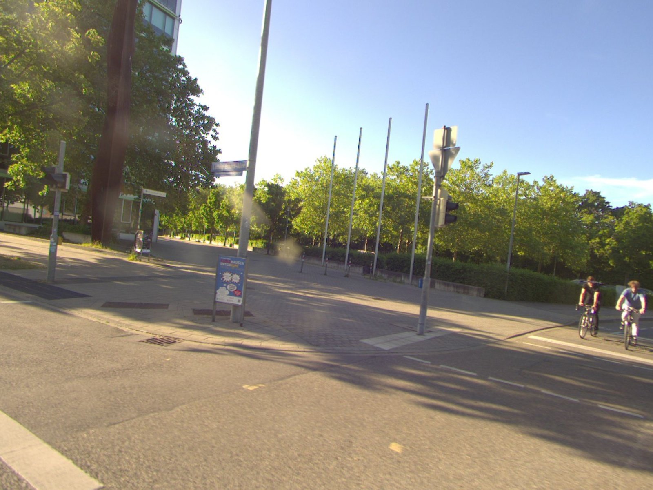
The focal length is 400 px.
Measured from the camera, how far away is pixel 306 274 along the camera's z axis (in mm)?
21655

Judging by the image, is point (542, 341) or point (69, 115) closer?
point (542, 341)

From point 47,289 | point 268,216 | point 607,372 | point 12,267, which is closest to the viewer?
point 607,372

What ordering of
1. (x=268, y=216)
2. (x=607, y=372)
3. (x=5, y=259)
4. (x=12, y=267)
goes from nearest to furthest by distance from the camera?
(x=607, y=372), (x=12, y=267), (x=5, y=259), (x=268, y=216)

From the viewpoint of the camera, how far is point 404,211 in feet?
131

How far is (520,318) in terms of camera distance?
14.2m

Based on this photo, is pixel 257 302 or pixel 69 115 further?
pixel 69 115

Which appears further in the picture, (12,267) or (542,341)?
(12,267)

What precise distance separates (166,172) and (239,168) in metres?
22.1

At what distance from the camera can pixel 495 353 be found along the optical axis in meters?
8.10

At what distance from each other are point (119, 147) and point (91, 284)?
13642mm

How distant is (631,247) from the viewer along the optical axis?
27722 mm

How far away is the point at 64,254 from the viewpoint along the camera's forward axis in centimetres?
1786

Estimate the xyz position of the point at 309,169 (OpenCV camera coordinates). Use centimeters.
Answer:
(-224, -961, 5393)

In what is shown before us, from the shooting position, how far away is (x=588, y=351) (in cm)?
961

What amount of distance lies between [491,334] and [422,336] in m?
2.53

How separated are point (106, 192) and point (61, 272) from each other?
34.3 feet

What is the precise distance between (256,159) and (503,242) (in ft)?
124

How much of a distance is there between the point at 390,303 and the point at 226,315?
23.5 feet

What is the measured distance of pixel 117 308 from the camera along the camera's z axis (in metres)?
8.25

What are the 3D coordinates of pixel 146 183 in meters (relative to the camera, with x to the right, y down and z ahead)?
(-11.82, -3.91, 26.90)

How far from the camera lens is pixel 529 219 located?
44692 millimetres

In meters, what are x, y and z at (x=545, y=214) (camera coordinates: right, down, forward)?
(26.24, -3.54, 47.69)
